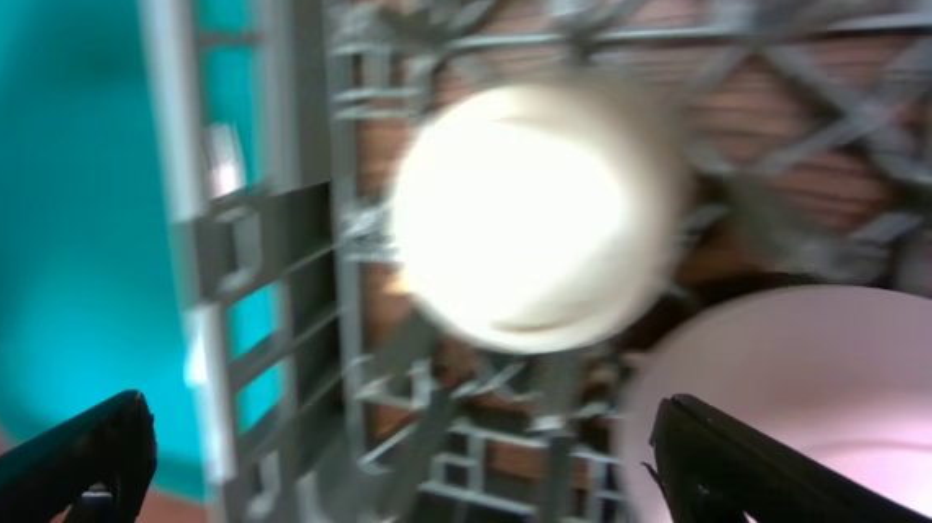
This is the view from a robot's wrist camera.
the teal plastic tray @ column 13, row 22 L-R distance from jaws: left by 22.9 cm
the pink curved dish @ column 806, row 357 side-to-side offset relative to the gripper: right by 10.0 cm
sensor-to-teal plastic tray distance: 30.6 cm
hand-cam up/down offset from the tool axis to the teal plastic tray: up by 5.3 cm
